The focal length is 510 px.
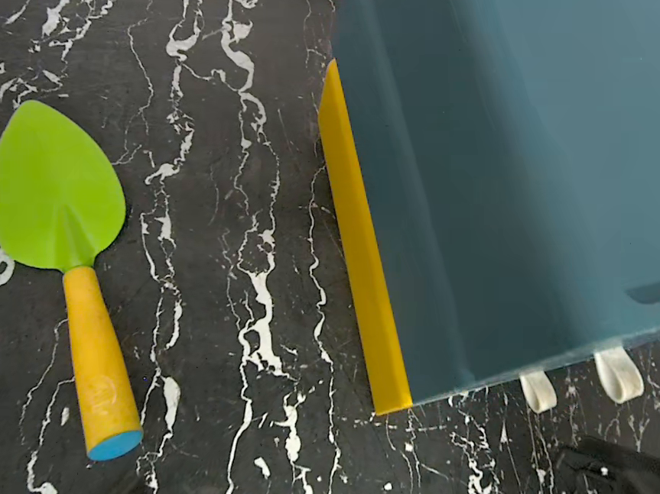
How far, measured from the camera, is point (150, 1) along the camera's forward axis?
40.2cm

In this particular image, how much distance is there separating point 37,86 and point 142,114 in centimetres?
6.9

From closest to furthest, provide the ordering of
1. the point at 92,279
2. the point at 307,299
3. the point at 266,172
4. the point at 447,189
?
the point at 447,189
the point at 92,279
the point at 307,299
the point at 266,172

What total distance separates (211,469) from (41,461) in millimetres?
86

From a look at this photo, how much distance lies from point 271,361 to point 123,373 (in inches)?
3.23

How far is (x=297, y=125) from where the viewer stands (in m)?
0.385

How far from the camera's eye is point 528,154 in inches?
5.49

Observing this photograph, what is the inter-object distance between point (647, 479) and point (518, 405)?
0.269 metres

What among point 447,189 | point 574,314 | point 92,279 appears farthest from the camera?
point 92,279

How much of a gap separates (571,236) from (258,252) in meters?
0.245

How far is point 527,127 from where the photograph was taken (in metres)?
0.141

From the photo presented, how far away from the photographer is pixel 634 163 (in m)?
0.142

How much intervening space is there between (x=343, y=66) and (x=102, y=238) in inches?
6.99

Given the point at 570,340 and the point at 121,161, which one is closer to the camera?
the point at 570,340

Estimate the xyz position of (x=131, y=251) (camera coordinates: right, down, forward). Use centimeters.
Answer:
(-12.1, 0.1, 33.8)

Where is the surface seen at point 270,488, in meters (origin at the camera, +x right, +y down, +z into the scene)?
(-0.031, 0.126, 0.305)

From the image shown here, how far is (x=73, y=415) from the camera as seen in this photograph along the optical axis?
0.998 feet

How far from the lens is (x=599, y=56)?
0.505ft

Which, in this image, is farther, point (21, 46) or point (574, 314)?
point (21, 46)

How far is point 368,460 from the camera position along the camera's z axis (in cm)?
31.6

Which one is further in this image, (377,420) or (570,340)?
(377,420)

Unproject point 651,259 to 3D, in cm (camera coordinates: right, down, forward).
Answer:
(8.8, 0.3, 13.1)

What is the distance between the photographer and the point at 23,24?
379mm
